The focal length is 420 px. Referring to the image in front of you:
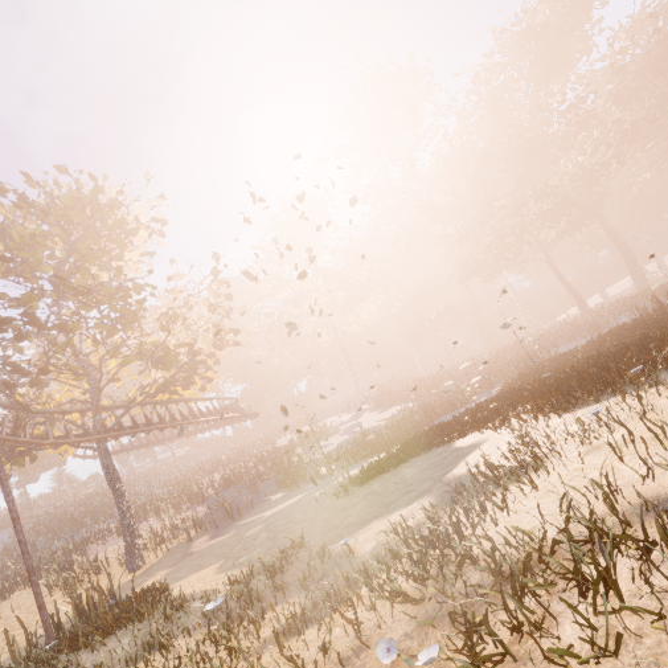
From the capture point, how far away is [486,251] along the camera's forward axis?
48215 mm

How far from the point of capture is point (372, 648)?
405 cm

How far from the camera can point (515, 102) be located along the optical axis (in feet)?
161

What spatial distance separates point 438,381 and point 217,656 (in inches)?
1361

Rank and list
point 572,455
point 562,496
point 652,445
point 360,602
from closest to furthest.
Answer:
point 562,496, point 652,445, point 360,602, point 572,455

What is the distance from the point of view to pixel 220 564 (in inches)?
452

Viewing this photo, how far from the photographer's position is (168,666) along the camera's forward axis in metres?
5.86

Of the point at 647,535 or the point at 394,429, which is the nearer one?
the point at 647,535

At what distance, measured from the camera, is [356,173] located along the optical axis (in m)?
62.3

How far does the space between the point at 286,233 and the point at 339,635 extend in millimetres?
51216

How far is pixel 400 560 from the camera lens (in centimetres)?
569

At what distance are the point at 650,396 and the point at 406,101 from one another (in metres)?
55.7

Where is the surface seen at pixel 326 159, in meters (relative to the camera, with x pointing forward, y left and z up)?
(58.97, 1.15, 23.97)

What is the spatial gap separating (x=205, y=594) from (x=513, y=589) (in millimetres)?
6979

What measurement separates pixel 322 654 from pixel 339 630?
32 cm

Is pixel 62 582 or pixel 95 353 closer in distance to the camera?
pixel 62 582

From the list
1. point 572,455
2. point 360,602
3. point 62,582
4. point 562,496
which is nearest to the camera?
point 562,496

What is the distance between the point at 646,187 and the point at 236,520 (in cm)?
7395

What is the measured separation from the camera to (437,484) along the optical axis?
29.0ft

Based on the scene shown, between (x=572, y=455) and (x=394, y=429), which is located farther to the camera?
(x=394, y=429)

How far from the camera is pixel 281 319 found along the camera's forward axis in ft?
168

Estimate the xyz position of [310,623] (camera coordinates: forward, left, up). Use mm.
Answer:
(5398, 315, -3779)

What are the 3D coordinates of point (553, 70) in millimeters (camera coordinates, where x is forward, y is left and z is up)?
(47552, -23926, 28715)
